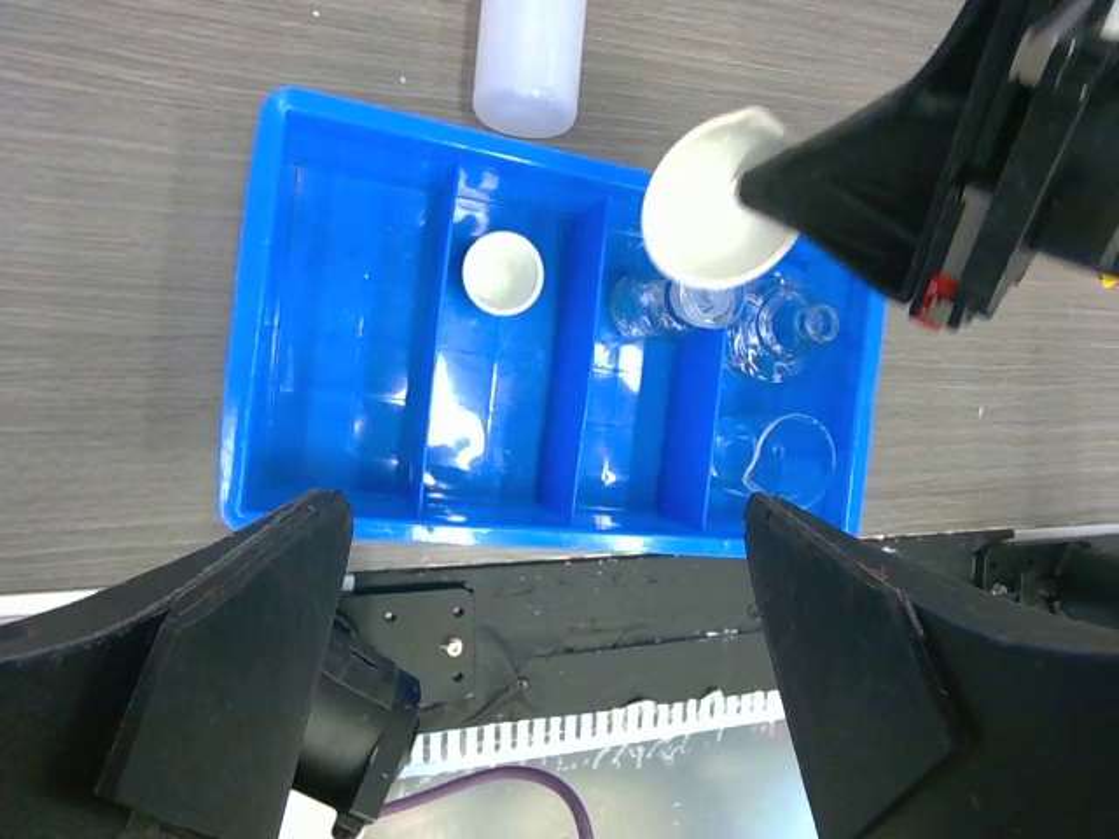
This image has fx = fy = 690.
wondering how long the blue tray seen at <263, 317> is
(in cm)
34.6cm

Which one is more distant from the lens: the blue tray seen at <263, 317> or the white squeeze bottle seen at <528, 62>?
The white squeeze bottle

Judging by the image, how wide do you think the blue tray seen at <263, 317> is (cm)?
19.4cm

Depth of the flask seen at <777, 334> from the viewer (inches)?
15.9in

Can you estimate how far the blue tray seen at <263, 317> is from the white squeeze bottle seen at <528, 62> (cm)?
19.4cm

